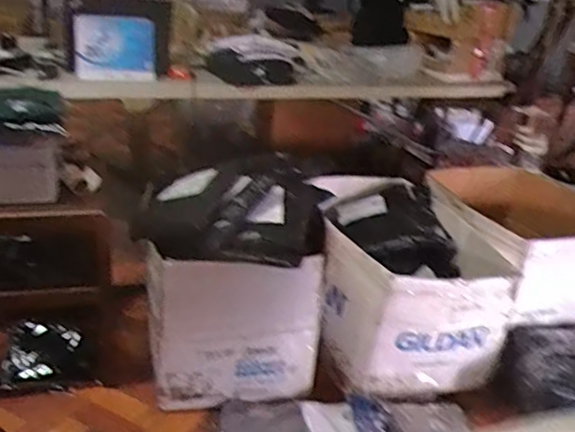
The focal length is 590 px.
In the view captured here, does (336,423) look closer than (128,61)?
Yes

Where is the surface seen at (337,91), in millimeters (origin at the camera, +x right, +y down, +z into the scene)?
(198, -495, 2370)

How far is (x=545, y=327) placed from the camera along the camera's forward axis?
187.2 centimetres

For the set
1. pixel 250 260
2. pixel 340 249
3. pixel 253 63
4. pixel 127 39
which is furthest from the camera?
pixel 253 63

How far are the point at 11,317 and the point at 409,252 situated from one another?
1250mm

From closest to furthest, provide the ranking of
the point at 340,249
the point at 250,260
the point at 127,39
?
1. the point at 250,260
2. the point at 340,249
3. the point at 127,39

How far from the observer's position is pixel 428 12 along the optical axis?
2.489m

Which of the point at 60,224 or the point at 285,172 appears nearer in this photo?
the point at 60,224

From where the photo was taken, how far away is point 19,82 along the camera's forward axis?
1708 millimetres

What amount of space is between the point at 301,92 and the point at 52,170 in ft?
3.349

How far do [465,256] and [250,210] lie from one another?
2.771 ft

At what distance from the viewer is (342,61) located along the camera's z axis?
249.3cm

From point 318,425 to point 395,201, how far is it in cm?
84.5

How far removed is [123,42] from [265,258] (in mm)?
870

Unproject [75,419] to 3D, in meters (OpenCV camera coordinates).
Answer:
(-0.575, 0.553, 1.616)

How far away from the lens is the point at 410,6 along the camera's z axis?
251.6 centimetres

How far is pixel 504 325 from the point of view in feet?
5.749

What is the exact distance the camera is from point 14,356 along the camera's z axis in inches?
70.19

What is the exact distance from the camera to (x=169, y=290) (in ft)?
4.946

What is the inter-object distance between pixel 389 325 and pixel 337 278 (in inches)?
7.90

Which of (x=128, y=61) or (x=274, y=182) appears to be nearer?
(x=274, y=182)

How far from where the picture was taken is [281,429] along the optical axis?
5.421 ft

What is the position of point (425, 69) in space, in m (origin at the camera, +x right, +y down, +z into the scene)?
(0.577, -0.612, 2.485)
